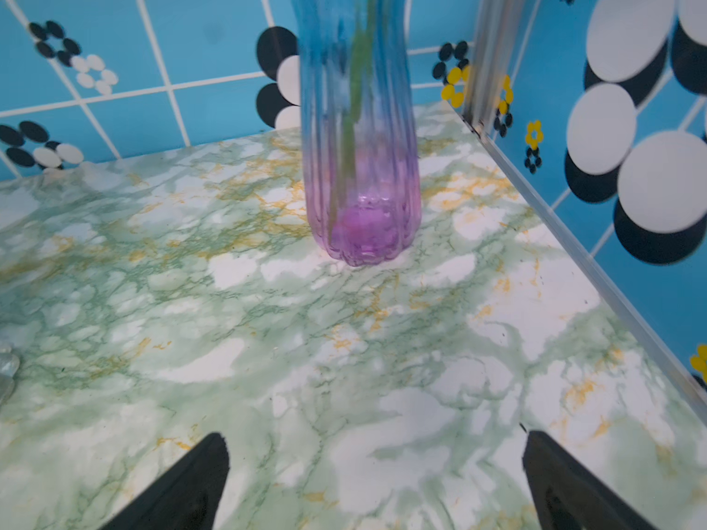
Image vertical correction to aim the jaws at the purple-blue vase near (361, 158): up
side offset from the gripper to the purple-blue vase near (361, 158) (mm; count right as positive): -7
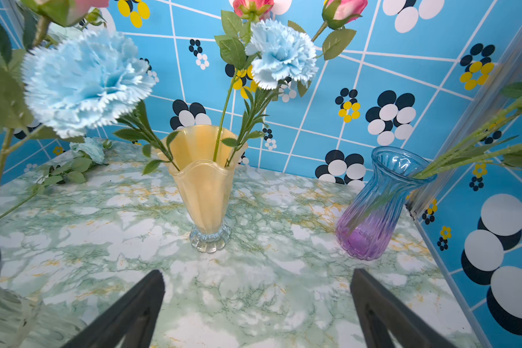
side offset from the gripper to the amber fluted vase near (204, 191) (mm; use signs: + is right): -79
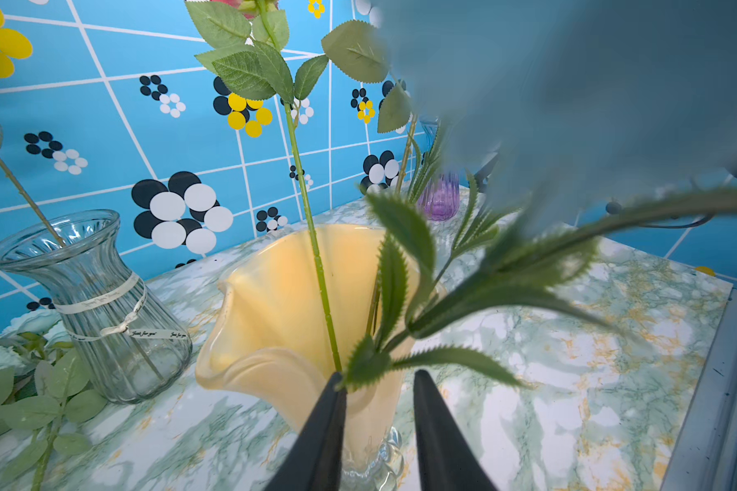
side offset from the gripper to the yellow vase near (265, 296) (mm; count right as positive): -81
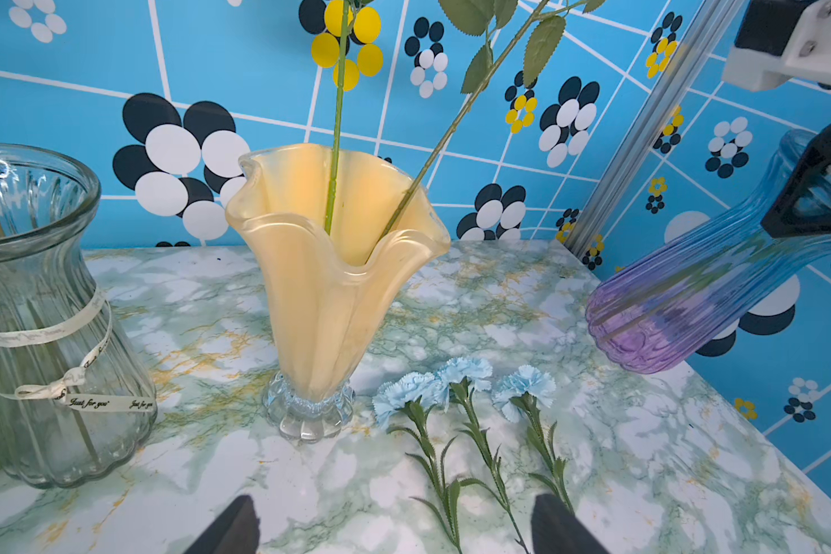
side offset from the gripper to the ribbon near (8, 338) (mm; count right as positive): -207
